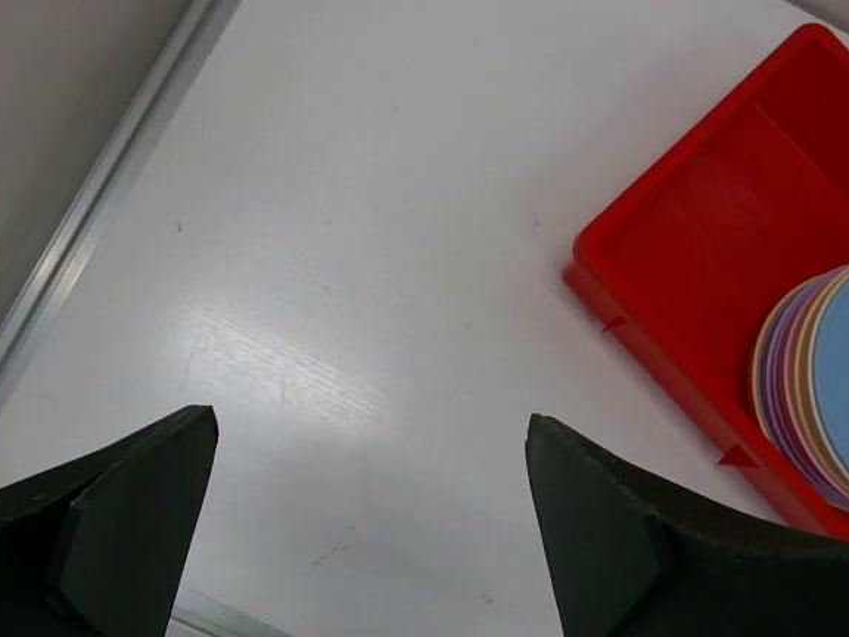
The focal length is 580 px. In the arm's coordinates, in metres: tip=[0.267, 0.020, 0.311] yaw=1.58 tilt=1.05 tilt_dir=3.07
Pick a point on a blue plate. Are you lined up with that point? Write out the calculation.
Blue plate: at (837, 347)
Spot straight below the gripper: (330, 445)
Offset right in the picture: about 0.367 m
Offset up in the picture: about 0.072 m
Picture right, in the arm's axes = (cos(yaw), sin(yaw)) = (cos(1.58), sin(1.58)) = (-0.009, 1.000)
Picture up, in the arm's axes = (-sin(yaw), cos(yaw)) = (-1.000, -0.009)
Move = offset right * picture right + offset up * picture up = 0.367 * (-0.009, 1.000) + 0.072 * (-1.000, -0.009) = (-0.075, 0.366) m
Target = tip + move = (0.267, 0.020) + (-0.075, 0.366) = (0.192, 0.386) m
Distance to move = sqrt((-0.075)^2 + 0.366^2) = 0.374 m
Lined up (within 0.02 m)? 0.374 >= 0.02, so no
